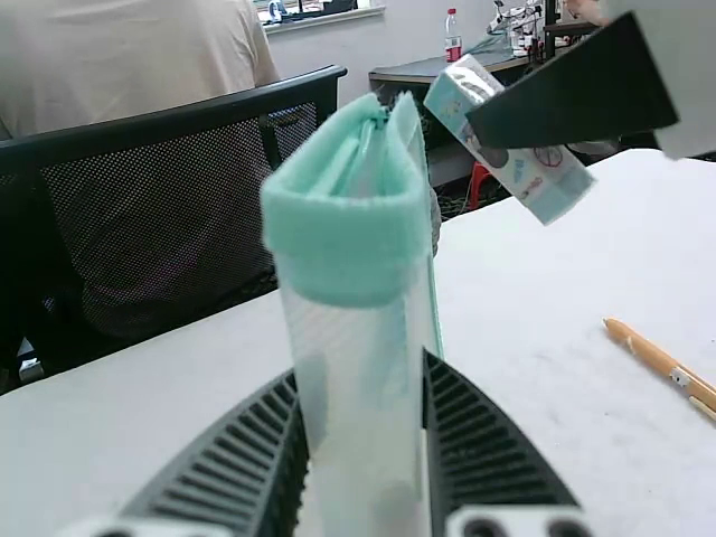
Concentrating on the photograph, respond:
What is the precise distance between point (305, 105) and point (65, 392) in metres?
0.456

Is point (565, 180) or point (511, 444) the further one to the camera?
point (565, 180)

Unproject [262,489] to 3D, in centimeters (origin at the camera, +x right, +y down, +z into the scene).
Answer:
(-1.6, 3.7, 8.3)

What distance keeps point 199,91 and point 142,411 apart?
0.492 meters

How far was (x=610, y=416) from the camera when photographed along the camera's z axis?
0.316m

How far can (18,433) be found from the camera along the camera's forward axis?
0.399 metres

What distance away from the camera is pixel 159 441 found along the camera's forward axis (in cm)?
34.9

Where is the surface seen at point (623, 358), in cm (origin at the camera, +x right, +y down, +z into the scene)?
(18.6, 6.6, 35.9)

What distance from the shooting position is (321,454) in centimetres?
11.0

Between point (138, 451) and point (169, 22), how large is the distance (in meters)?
0.573

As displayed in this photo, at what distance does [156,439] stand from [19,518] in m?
0.092

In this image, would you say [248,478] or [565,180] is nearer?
[248,478]

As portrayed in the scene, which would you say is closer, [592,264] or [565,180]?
[565,180]

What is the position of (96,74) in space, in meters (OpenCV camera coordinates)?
(-0.341, -0.246, 0.654)

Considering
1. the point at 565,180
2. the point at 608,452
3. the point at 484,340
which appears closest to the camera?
the point at 565,180

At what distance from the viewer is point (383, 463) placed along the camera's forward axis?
109 millimetres

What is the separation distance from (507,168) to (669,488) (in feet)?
0.711

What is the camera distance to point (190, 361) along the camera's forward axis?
1.383 ft

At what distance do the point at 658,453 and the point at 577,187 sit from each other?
0.688 ft

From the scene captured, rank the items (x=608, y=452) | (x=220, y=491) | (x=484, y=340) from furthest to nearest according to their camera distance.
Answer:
(x=484, y=340), (x=608, y=452), (x=220, y=491)

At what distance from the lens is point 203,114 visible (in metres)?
0.593

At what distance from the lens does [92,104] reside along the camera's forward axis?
659mm

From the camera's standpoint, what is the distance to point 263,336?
1.398ft
